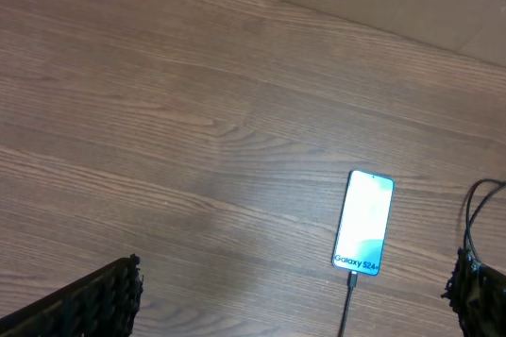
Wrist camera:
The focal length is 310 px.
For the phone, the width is 7.7 centimetres.
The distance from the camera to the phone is 49.8 centimetres.
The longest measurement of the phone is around 15.6 centimetres.
